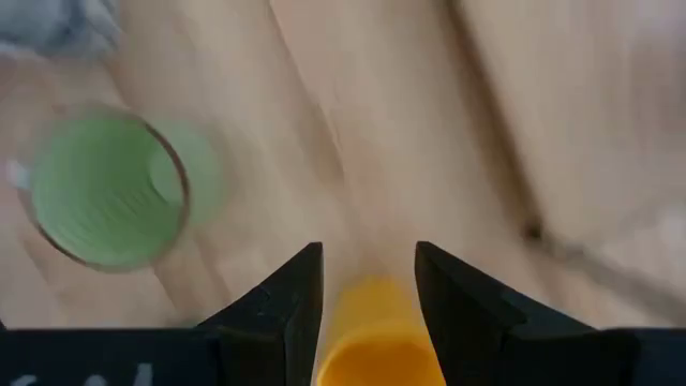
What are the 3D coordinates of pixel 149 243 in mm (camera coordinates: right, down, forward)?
(-108, 27, 197)

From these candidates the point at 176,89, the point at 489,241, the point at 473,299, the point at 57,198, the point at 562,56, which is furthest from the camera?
the point at 489,241

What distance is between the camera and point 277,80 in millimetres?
269

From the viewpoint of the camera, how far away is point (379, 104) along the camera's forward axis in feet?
0.895

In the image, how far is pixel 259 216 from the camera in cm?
28.9

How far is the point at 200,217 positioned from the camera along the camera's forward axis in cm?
28.8

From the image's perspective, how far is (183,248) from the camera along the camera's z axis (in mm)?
293

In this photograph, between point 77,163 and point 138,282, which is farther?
point 138,282

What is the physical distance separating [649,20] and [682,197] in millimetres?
123

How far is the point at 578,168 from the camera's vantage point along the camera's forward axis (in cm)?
23.7

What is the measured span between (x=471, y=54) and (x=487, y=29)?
0.144ft

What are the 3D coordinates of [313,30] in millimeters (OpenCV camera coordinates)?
(-20, -124, 263)

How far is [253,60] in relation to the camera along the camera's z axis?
0.874 feet

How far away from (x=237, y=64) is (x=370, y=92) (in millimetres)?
104

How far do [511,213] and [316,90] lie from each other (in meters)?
0.189

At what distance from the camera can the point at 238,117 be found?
0.274m

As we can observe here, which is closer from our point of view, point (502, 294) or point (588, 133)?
point (502, 294)
